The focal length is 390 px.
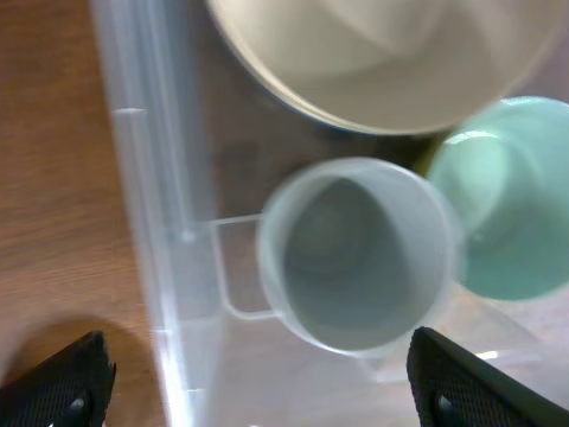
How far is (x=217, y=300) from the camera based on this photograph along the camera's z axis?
0.28 m

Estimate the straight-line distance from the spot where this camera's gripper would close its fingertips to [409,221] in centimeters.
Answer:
10.9

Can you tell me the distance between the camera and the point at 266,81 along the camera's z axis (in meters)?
0.18

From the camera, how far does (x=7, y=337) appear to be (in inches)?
10.51

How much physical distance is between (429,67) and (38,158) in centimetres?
26.2

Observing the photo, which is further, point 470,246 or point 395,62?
point 470,246

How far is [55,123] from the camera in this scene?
25.2cm

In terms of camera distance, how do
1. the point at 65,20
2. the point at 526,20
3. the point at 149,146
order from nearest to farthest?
the point at 149,146 → the point at 526,20 → the point at 65,20

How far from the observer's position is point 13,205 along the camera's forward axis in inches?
10.05

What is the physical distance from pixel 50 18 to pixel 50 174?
103 millimetres

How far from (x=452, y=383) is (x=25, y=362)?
306 mm

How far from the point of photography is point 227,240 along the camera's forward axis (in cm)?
27.4

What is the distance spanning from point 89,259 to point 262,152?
0.14 m

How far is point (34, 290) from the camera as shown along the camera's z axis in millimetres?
265

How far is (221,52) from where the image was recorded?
256 mm

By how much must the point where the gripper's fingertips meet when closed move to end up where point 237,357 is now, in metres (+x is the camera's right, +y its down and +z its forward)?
(-0.030, 0.075, 0.194)

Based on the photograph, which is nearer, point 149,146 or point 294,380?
point 149,146

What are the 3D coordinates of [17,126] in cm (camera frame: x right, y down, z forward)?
(-18.1, -5.9, 24.9)

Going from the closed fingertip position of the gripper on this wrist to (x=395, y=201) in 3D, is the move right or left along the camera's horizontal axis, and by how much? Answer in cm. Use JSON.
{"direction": "right", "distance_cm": 5.6}

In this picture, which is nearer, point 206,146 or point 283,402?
point 206,146

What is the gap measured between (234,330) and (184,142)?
14.1cm

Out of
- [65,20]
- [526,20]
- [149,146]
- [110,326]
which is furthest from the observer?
[110,326]

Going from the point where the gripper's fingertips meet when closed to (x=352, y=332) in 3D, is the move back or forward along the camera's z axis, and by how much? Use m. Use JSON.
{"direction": "forward", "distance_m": 0.073}

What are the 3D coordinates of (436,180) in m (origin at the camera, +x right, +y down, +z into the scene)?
(0.103, -0.022, 0.266)

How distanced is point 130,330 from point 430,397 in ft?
0.80

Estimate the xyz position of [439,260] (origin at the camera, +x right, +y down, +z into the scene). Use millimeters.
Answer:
(64, 20, 163)

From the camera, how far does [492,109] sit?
22.4cm
